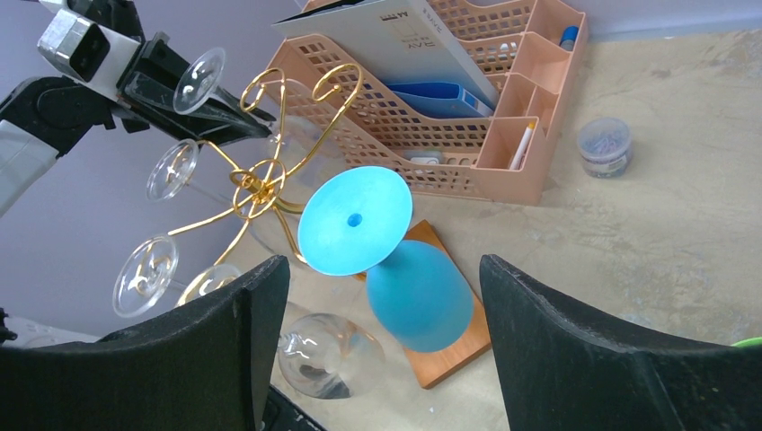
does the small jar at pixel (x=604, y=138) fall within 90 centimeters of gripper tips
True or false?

True

